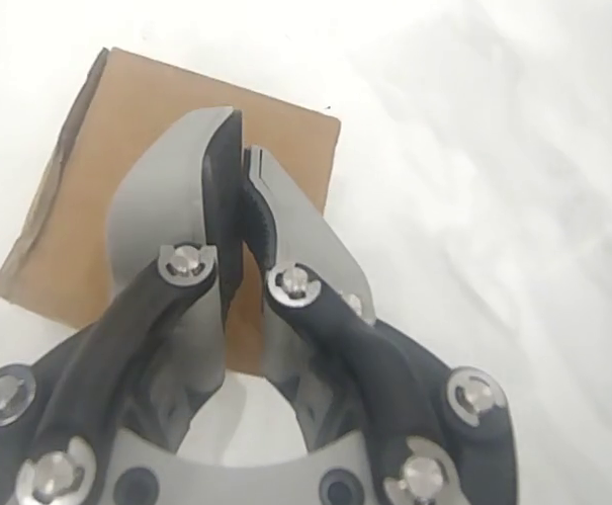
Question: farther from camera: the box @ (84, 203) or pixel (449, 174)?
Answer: Pixel (449, 174)

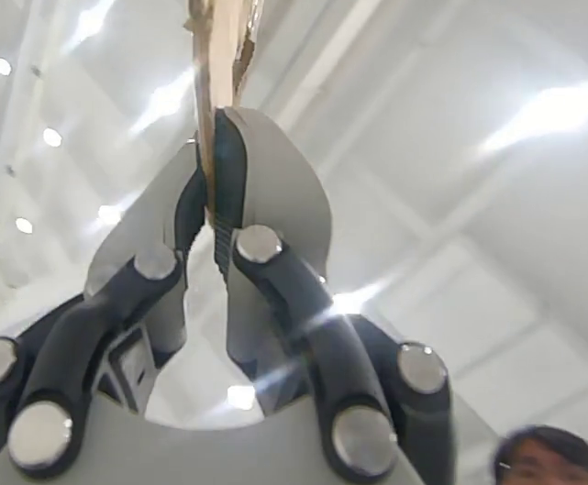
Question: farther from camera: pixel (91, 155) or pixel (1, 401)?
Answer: Pixel (91, 155)

